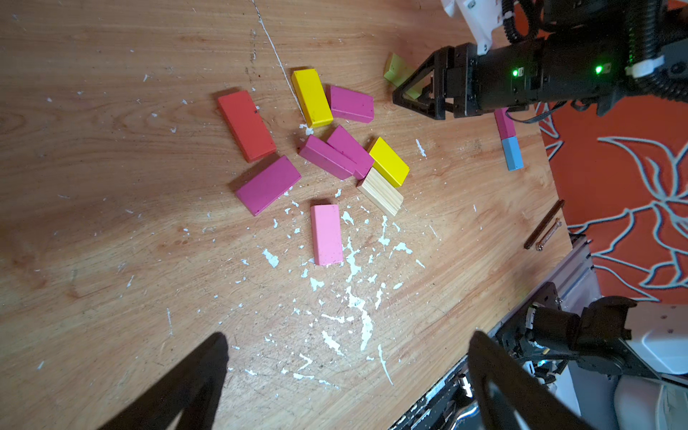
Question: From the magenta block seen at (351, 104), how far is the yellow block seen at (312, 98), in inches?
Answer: 1.9 in

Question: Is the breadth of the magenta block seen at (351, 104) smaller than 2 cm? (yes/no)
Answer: no

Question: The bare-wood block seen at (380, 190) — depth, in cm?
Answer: 29.5 cm

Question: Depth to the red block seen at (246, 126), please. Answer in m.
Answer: 0.232 m

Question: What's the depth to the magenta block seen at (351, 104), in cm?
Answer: 29.0 cm

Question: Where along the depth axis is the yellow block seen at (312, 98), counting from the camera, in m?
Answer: 0.268 m

